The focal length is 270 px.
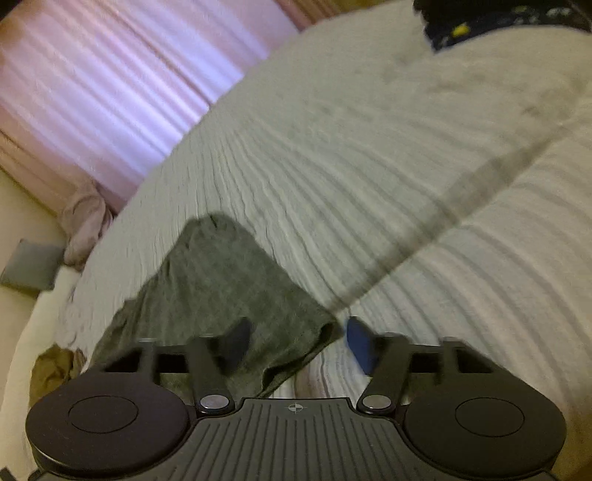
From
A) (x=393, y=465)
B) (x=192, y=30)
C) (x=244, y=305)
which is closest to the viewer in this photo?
(x=393, y=465)

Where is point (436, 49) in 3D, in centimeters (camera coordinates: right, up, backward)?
(21.6, 31.2, -29.0)

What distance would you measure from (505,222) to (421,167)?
0.083 meters

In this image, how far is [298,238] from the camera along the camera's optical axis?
0.242 meters

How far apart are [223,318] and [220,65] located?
185.0 centimetres

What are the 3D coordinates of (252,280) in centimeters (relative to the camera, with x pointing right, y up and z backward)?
(-3.5, -2.1, -22.8)

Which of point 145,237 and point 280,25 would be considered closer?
point 145,237

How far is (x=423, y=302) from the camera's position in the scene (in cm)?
12.5

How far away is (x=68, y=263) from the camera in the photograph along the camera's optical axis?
1307 millimetres

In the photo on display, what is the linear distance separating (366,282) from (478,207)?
8.9 centimetres

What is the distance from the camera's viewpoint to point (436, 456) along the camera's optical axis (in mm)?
37

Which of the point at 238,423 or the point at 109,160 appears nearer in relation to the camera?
the point at 238,423

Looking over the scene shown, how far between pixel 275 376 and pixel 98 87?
2.031m

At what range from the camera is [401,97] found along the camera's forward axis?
271mm

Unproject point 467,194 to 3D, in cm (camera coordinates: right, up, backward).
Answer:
(11.3, 4.0, -15.2)

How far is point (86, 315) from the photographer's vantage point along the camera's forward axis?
0.726 metres

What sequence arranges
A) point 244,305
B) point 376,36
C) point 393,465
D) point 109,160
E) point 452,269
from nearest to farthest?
point 393,465 < point 452,269 < point 244,305 < point 376,36 < point 109,160

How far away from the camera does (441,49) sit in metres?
0.276

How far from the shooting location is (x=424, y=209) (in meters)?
0.163

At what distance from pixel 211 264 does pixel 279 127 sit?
0.297m

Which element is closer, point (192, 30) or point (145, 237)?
point (145, 237)

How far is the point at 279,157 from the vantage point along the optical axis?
0.381 meters

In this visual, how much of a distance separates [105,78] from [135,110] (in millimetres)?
348
